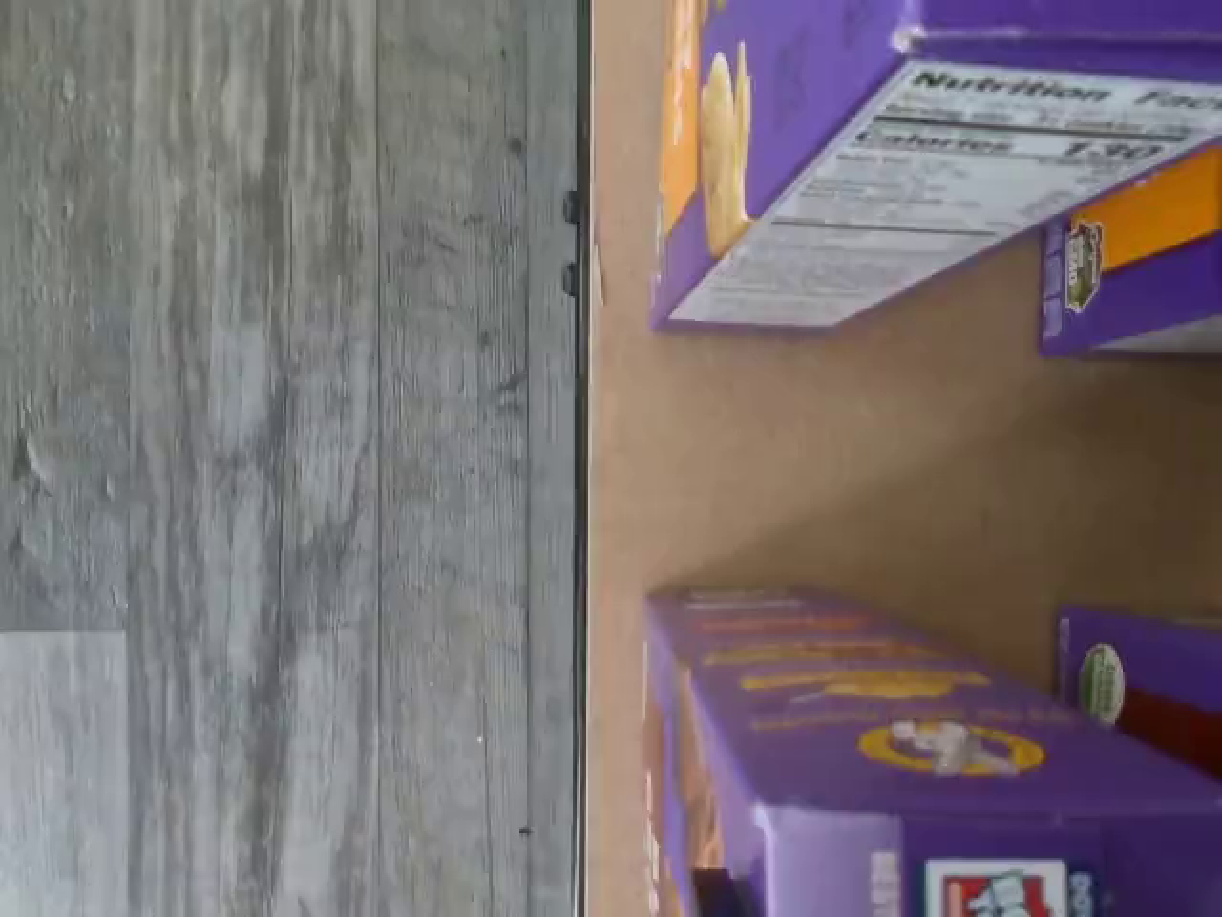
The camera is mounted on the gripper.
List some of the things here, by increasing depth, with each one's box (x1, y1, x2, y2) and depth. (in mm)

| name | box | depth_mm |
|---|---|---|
| purple cracker box | [653, 0, 1222, 329] | 146 |
| purple cracker box | [1058, 608, 1222, 779] | 265 |
| purple cracker box | [1041, 147, 1222, 355] | 265 |

